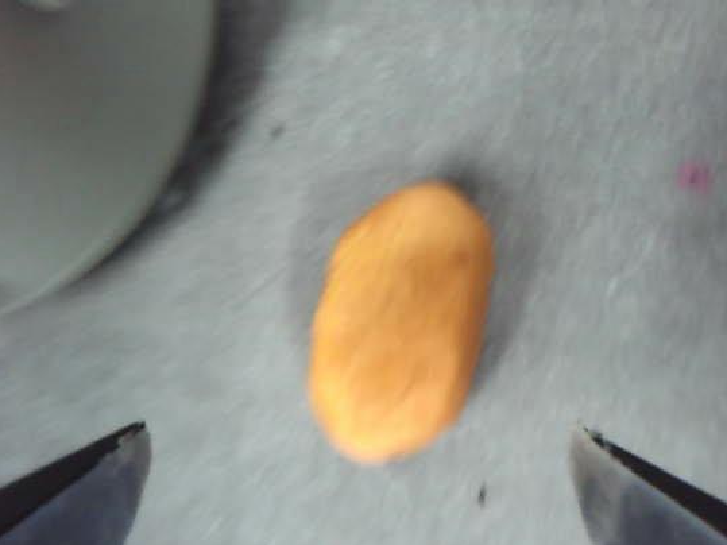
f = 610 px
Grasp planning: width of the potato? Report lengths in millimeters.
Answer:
57 millimetres
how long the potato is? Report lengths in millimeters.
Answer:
93 millimetres
